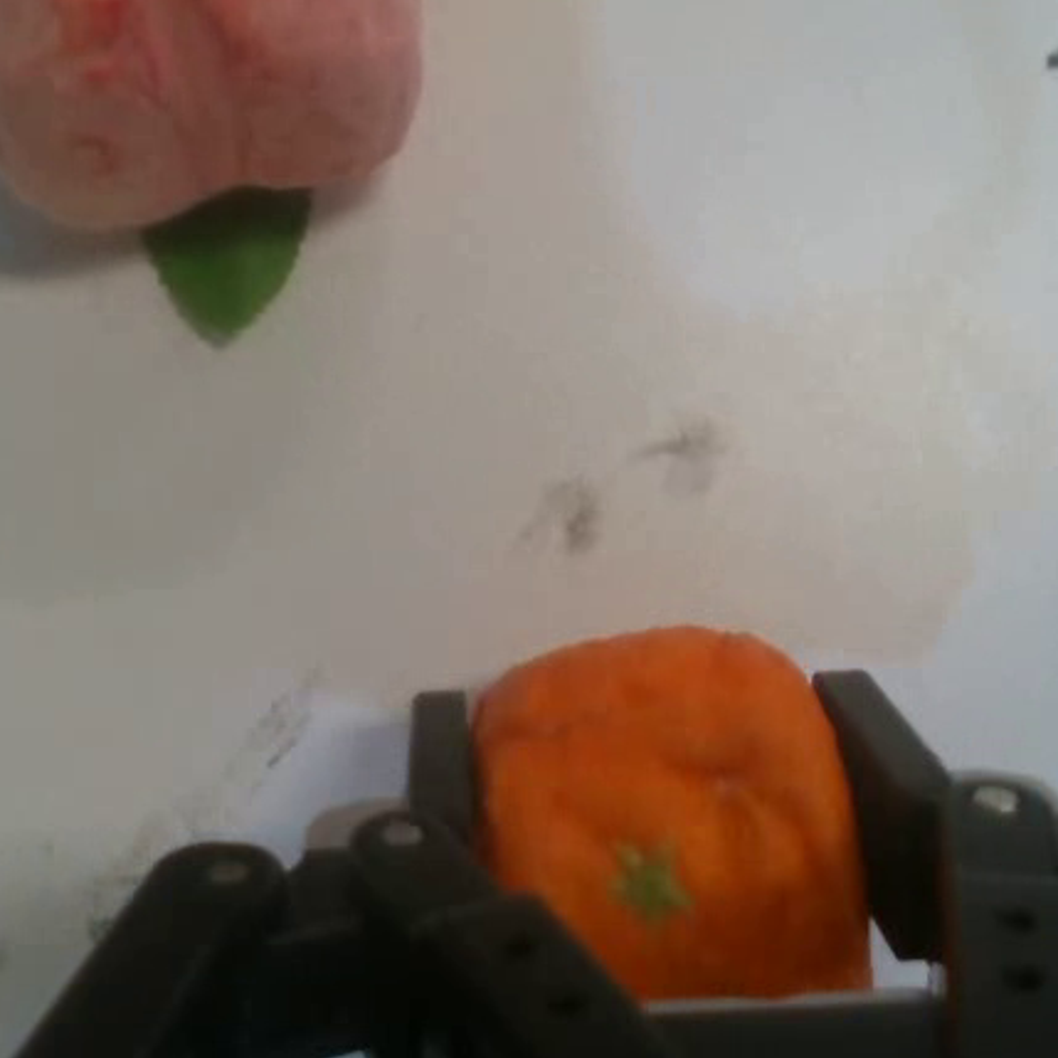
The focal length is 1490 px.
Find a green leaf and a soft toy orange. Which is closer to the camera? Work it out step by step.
Green leaf: at (228, 265), depth ≈ 22.7 cm
Soft toy orange: at (667, 820), depth ≈ 15.5 cm
Comparison: 15.5 < 22.7
Answer: soft toy orange
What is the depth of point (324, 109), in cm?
19.1
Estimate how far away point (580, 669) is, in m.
0.17
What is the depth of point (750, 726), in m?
0.16
